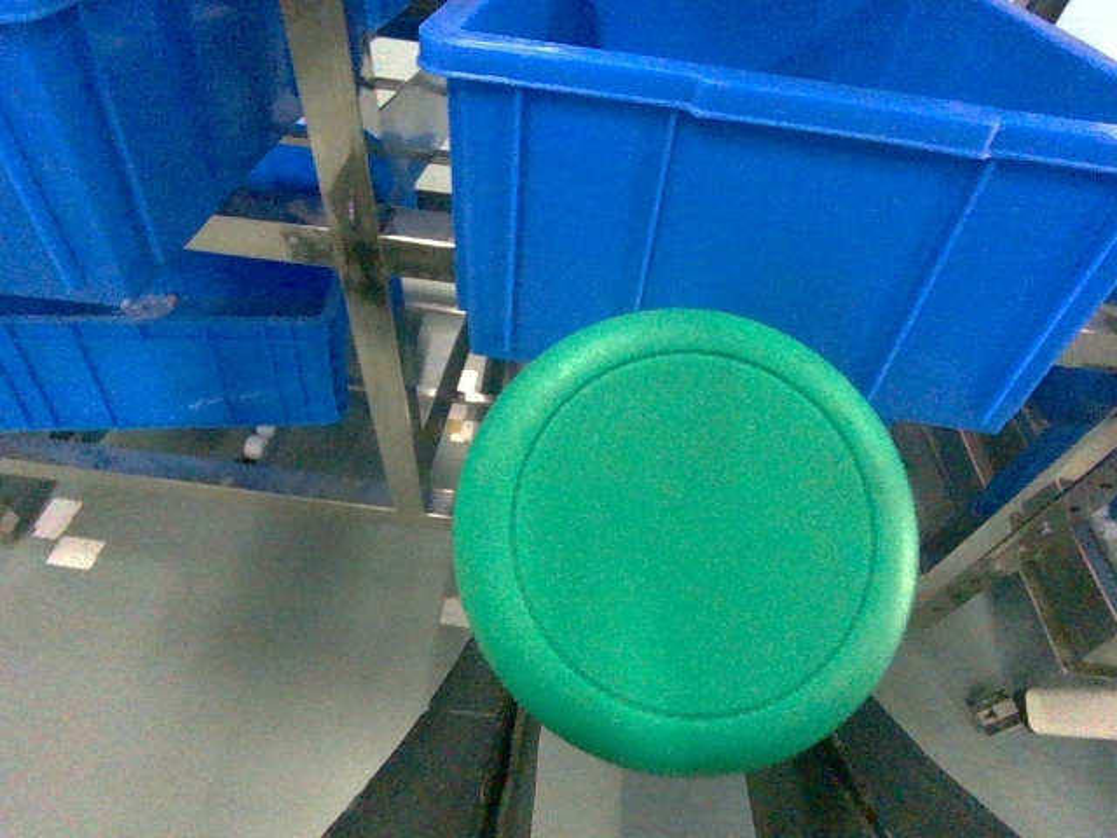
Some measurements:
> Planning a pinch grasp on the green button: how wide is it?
approximately 42 mm
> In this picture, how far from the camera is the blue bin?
approximately 317 mm
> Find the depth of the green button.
approximately 65 mm
